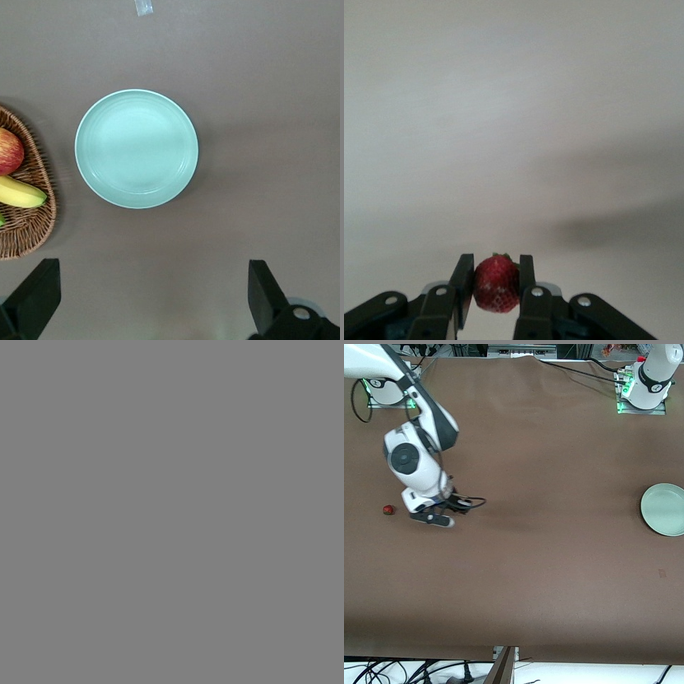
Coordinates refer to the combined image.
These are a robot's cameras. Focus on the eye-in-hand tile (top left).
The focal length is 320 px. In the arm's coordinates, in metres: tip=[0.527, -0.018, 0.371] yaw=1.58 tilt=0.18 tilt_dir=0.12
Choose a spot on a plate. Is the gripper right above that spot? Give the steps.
Plate: pixel (137, 148)
Where the gripper would land: (164, 125)
Gap right in the picture ≈ -0.046 m
Gap up in the picture ≈ -0.039 m
Picture right, in the arm's axes = (cos(yaw), sin(yaw)) = (cos(1.58), sin(1.58)) = (-0.009, 1.000)
Picture up, in the arm's axes = (-sin(yaw), cos(yaw)) = (-1.000, -0.009)
Move = gap right · picture right + gap up · picture up = -0.046 · (-0.009, 1.000) + (-0.039) · (-1.000, -0.009) = (0.039, -0.046) m
Goal = tip + move = (0.527, -0.018) + (0.039, -0.046) = (0.566, -0.064) m
Length of the move = √(0.039² + (-0.046)²) = 0.060 m
Lined up (within 0.02 m)? 0.060 ≥ 0.02, so no
